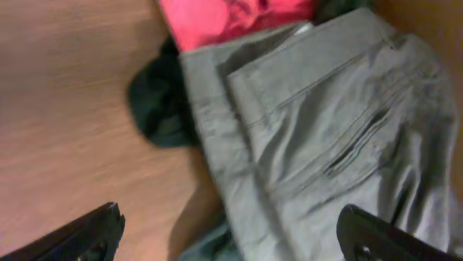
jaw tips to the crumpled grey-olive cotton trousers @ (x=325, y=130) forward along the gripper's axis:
93 millimeters.
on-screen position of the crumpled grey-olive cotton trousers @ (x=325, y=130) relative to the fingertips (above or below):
Above.
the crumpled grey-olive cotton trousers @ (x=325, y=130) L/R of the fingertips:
Right.
